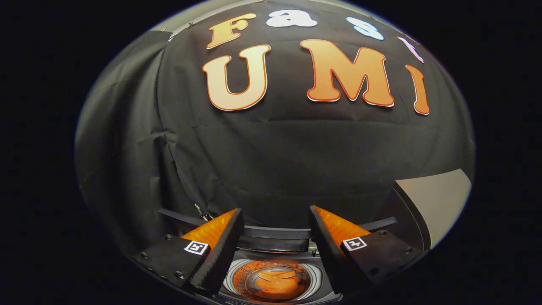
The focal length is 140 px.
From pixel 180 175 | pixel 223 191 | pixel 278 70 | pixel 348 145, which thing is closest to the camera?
pixel 278 70

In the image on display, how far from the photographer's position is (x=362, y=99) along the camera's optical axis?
403mm

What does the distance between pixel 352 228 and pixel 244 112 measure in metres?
0.56

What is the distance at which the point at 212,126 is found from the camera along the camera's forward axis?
60.0 centimetres

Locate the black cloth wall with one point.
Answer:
[271, 148]

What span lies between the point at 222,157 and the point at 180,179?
11.52 inches

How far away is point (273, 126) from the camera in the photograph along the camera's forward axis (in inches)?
21.26

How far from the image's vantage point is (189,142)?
625 millimetres

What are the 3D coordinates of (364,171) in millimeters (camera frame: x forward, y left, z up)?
(536, -406, -71)

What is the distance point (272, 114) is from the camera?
0.51 m

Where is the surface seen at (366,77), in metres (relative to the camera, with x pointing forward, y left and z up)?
(0.348, -0.344, 0.347)

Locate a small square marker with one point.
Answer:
(196,247)

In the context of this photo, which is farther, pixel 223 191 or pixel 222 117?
pixel 223 191

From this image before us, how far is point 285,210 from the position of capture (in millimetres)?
738

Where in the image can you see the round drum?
(271,279)

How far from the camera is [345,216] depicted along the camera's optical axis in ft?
2.21

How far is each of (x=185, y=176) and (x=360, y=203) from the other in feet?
3.16

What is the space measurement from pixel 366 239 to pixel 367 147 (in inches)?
21.45

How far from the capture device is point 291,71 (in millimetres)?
409

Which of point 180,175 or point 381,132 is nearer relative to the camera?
point 381,132
